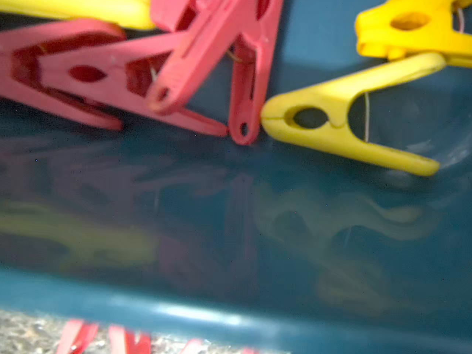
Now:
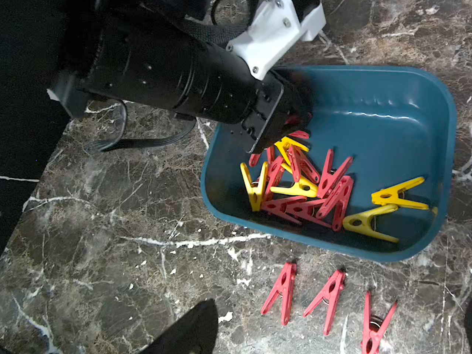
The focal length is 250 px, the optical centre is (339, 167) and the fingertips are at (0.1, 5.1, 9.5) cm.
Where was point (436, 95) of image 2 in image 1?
out of view
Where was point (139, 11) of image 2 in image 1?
out of view
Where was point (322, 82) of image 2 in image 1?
out of view
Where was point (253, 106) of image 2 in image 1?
out of view
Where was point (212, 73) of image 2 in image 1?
out of view
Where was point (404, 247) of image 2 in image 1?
[457, 186]
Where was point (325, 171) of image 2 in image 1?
out of view
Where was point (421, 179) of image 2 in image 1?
out of view
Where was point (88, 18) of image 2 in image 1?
out of view
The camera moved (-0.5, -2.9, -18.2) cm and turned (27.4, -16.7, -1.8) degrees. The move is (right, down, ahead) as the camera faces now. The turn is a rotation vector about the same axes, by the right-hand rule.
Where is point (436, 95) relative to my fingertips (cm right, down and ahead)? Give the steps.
In image 1: out of view, so can't triangulate
Depth by eye ~ 22.8 cm
Right of the camera ~ 8.9 cm
Down from the camera ~ -6.2 cm
Offset = (right, down, depth) - fingertips = (8.9, -6.2, 22.8) - (0.1, 5.1, 9.5) = (8.8, -11.3, 13.3) cm
Between the fingers? no
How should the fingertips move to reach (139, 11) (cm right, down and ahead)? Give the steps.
In image 1: out of view, so can't triangulate
Depth by eye ~ 14.3 cm
Right of the camera ~ -11.5 cm
Down from the camera ~ -8.4 cm
Offset = (right, down, depth) - fingertips = (-11.5, -8.4, 14.3) - (0.1, 5.1, 9.5) = (-11.6, -13.5, 4.8) cm
Between the fingers? no
